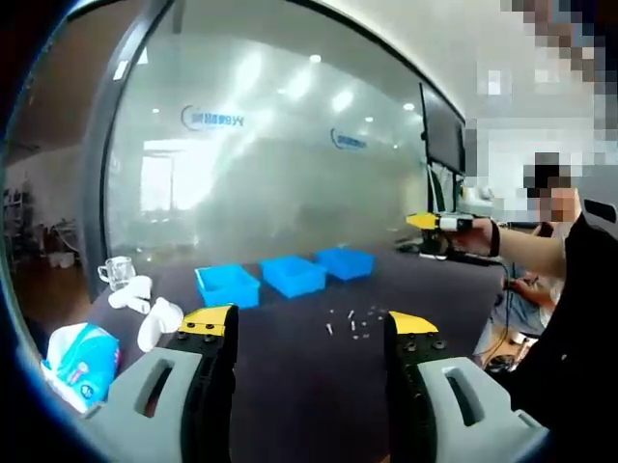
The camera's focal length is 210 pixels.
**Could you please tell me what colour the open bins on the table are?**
The open bins are bright blue.

**Camera distance of the spot at pixel (262, 284)? Use a full sentence.**
The scene depth at the spot at pixel (262, 284) is 51.5 centimeters.

**Depth comparison between the dark table @ (309, 347) and the spot at pixel (217, 176): which is farther? Use a full sentence.**
Between the dark table @ (309, 347) and the spot at pixel (217, 176), the more distant from the lens is the spot at pixel (217, 176).

**how far is the dark table @ (309, 347) from the spot at pixel (229, 221) in real life
Use a full sentence.**
In the real scene, the spot at pixel (229, 221) and the dark table @ (309, 347) are separated by 53.8 centimeters, point to point.

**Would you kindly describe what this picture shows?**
A wide-angle view shows two gripper jaws with yellow tips over a dark table holding a row of open bins, some small scattered parts, a clear mug and a soft packet, with a partition behind and a person at the right.

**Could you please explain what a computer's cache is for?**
A cache keeps frequently used data close at hand so that the computer can get to it more quickly.

**distance from camera to the spot at pixel (229, 221)? Use a full sentence.**
The camera is separated from the spot at pixel (229, 221) by 67.4 centimeters.

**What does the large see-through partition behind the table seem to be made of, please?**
Glass, it seems

